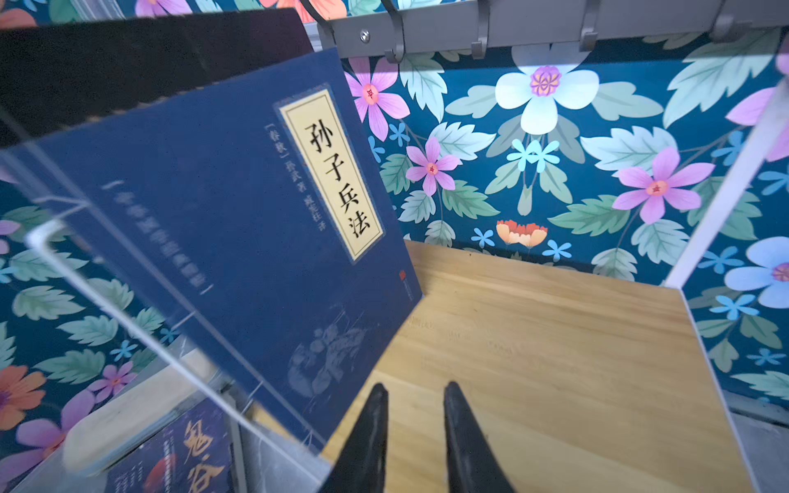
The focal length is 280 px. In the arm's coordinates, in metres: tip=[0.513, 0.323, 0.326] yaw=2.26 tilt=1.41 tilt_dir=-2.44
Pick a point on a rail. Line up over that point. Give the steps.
Rail: at (555, 20)
Where the gripper would land: (428, 492)
Gap right in the picture ≈ 0.117 m
Gap up in the picture ≈ 0.204 m
Picture right, in the arm's axes = (cos(yaw), sin(yaw)) = (cos(2.26), sin(2.26)) = (-0.636, 0.772)
Picture up, in the arm's axes = (-sin(yaw), cos(yaw)) = (-0.772, -0.636)
Move = gap right * picture right + gap up * picture up = 0.117 * (-0.636, 0.772) + 0.204 * (-0.772, -0.636) = (-0.232, -0.039) m
Target = tip + move = (0.513, 0.323) + (-0.232, -0.039) = (0.281, 0.284) m
Length of the move = sqrt((-0.232)^2 + (-0.039)^2) = 0.235 m
Lined up before the move (within 0.02 m)? 0.235 >= 0.02, so no
